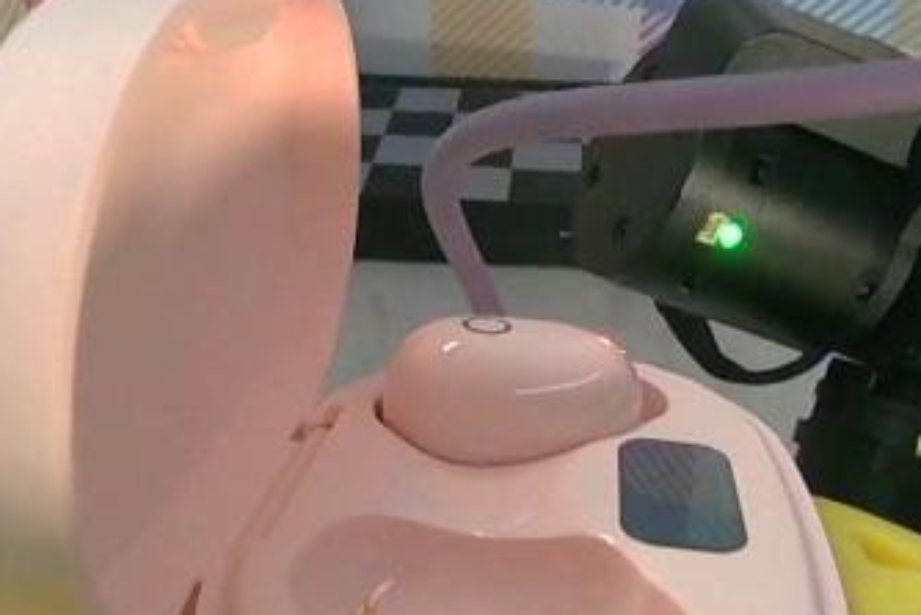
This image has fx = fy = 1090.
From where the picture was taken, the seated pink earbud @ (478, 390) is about 8.1 centimeters away.
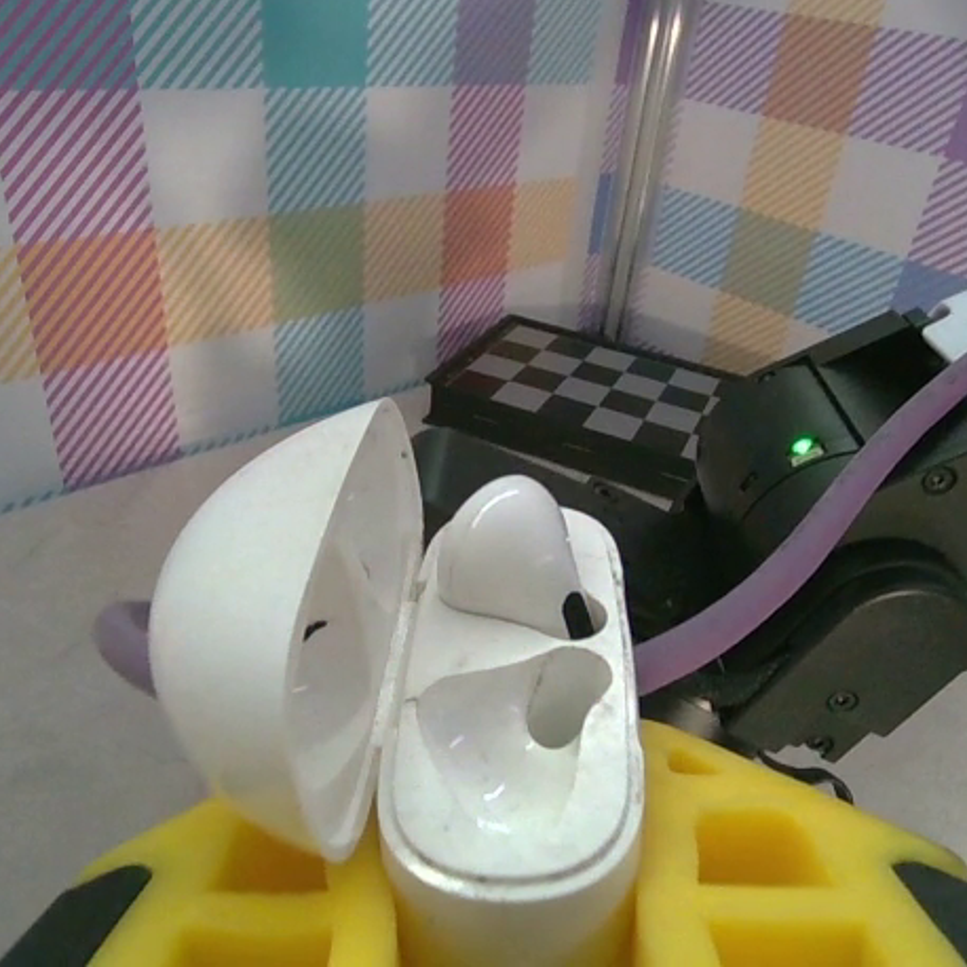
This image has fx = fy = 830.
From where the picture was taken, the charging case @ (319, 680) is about 6.0 centimeters away.
